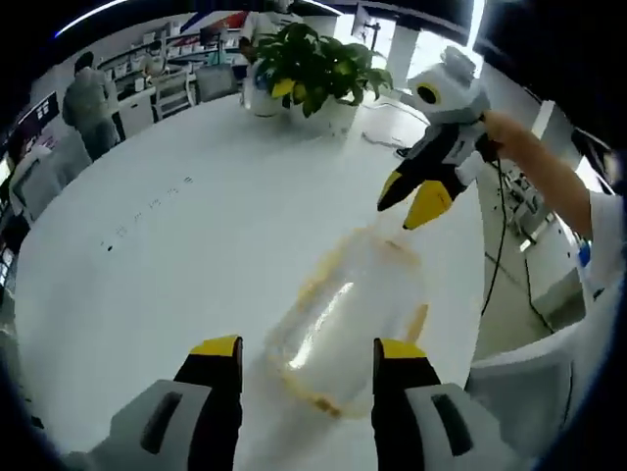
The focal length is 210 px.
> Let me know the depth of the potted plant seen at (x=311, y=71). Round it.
Roughly 37 centimeters from the viewpoint.
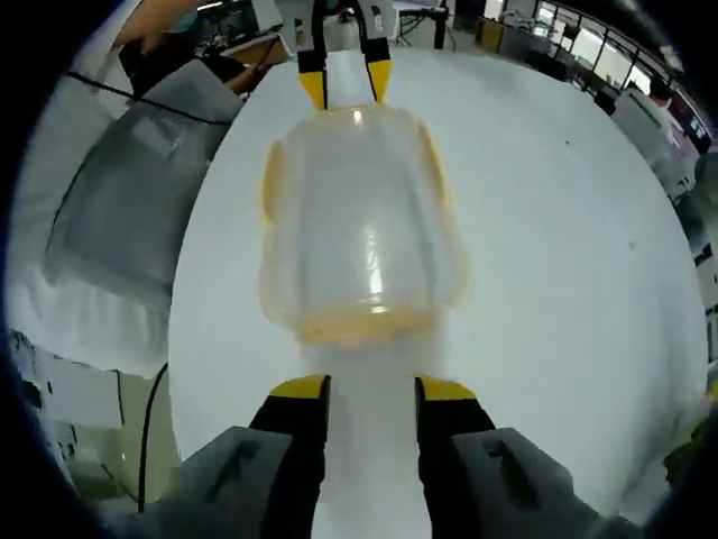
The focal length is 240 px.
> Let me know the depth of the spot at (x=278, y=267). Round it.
Roughly 20 centimeters from the viewpoint.
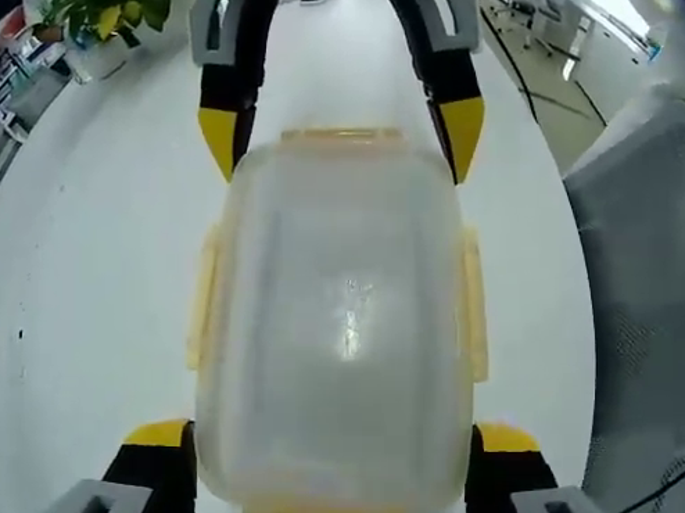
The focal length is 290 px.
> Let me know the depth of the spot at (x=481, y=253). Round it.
Roughly 19 centimeters from the viewpoint.
